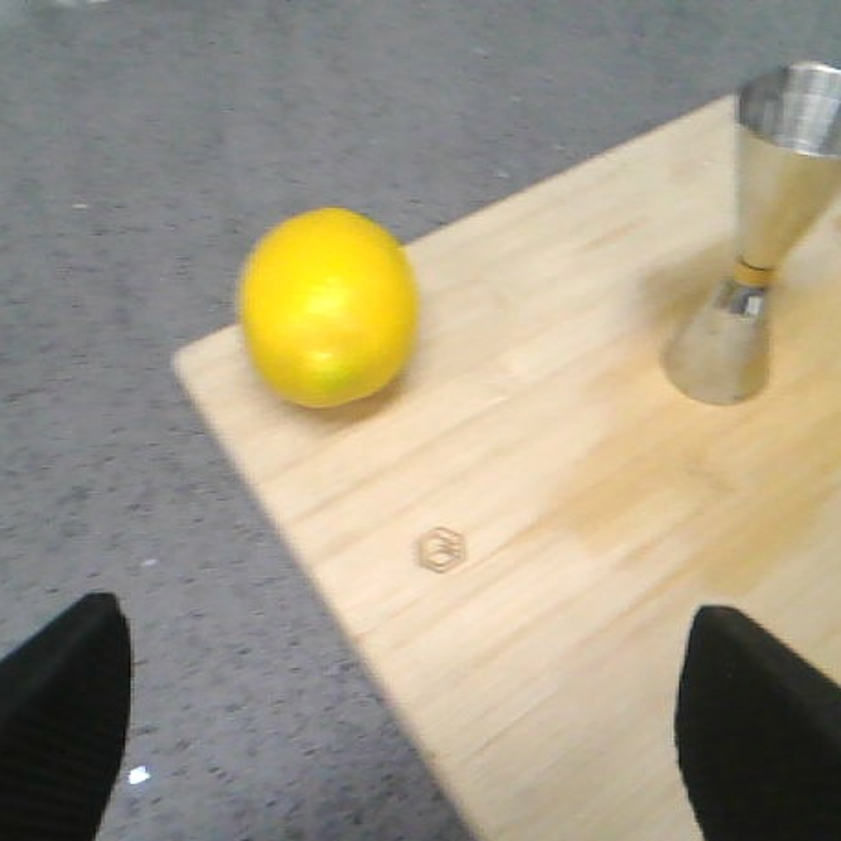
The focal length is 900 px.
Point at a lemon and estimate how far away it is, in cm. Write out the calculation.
Position in the image: (326, 280)
Edge pixels: (305, 214), (351, 399)
Apparent size = sqrt((351 - 305)**2 + (399 - 214)**2) = 191 px
Actual size ~ 6.9 cm
Depth = focal length * actual size / apparent size = 900 * 6.9 / 191 = 32.5 cm
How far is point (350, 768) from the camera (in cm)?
28.1
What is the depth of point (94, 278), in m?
0.417
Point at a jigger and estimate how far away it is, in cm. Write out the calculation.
Position in the image: (812, 120)
Edge pixels: (676, 384), (838, 69)
Apparent size = sqrt((838 - 676)**2 + (384 - 69)**2) = 354 px
Actual size ~ 11.9 cm
Depth = focal length * actual size / apparent size = 900 * 11.9 / 354 = 30.3 cm
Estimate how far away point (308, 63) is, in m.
0.529
